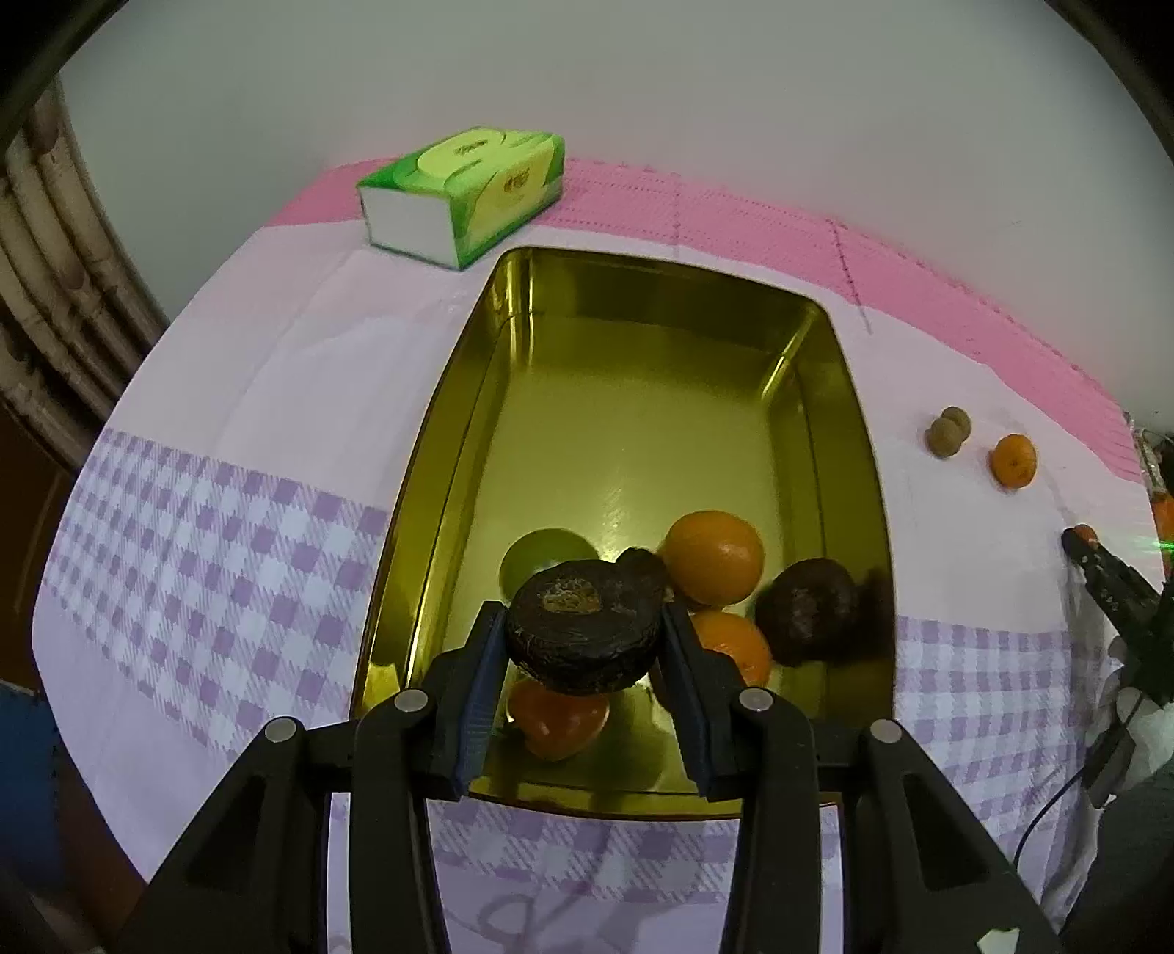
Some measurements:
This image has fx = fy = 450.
Of the two objects, the dark brown round fruit at (585,621) and the green tissue pack, the one with the shorter real length is the dark brown round fruit.
To reach the green tissue pack, the orange at (711,551) would have to move horizontally in the image, toward the left.
Camera depth of the green tissue pack relative to the dark brown round fruit at (585,621): farther.
In distance from the camera, the dark brown round fruit at (585,621) compared with the orange at (711,551) is closer.
